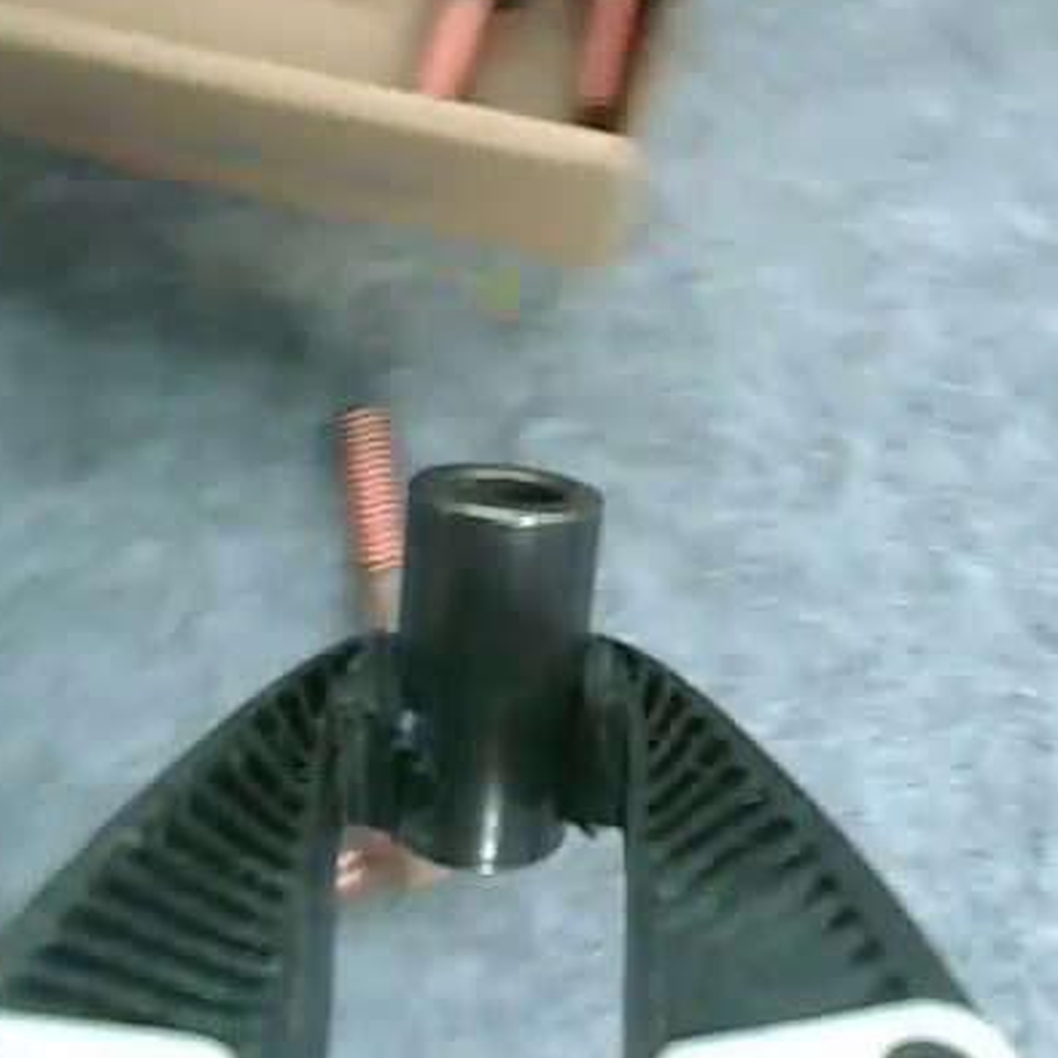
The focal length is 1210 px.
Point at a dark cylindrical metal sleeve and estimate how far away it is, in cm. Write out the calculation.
Pixel: (499, 534)
Endpoints: (402, 662), (582, 675)
Span in pixels = sqrt((582 - 402)**2 + (675 - 662)**2) = 180 px
Actual span ~ 1.8 cm
Depth = focal length * actual span / span in pixels = 1210 * 1.8 / 180 = 12.1 cm
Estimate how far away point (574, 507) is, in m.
0.117
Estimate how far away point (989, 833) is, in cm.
19.4
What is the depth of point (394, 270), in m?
0.207
